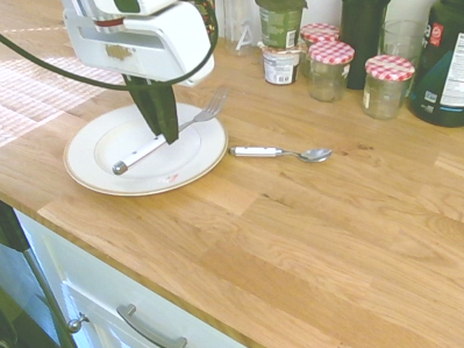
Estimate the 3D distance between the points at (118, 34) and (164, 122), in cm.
11.2
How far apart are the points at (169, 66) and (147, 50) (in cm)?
3.1
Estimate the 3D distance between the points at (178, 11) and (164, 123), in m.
0.152
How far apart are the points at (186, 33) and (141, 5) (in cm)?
4.8
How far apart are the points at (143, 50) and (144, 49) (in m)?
0.003
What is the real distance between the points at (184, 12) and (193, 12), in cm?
1.1
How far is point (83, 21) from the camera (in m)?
0.511
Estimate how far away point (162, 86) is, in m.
0.520
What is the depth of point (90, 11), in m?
0.448
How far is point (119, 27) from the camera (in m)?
0.481
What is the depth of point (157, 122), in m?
0.554
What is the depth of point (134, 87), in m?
0.540
